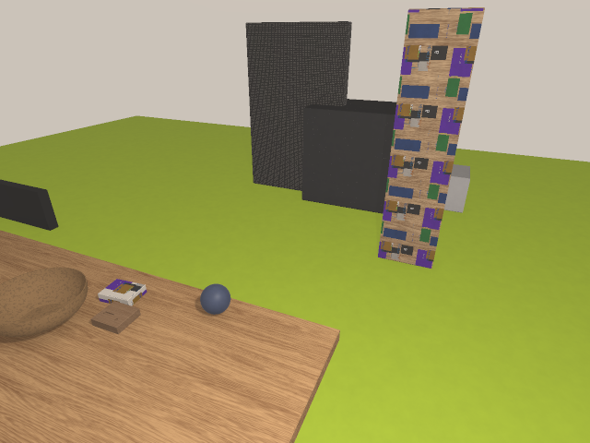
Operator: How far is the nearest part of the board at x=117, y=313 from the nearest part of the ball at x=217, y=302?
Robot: 5.0 in
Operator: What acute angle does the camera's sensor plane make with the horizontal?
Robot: 64 deg
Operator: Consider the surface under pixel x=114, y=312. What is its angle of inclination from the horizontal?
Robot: 2 deg
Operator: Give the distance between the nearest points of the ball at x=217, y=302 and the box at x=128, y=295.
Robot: 6.0 in
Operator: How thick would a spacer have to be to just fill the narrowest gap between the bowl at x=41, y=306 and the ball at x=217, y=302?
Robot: 9.1 in
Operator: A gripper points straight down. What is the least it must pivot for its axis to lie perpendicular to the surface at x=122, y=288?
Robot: 0 deg
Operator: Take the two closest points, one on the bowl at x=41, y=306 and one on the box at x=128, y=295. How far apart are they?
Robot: 1.0 in
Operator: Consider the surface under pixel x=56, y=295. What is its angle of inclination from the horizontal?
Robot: 32 deg
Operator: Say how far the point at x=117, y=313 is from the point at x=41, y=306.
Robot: 7.3 in
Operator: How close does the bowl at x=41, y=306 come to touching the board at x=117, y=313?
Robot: 1.2 in
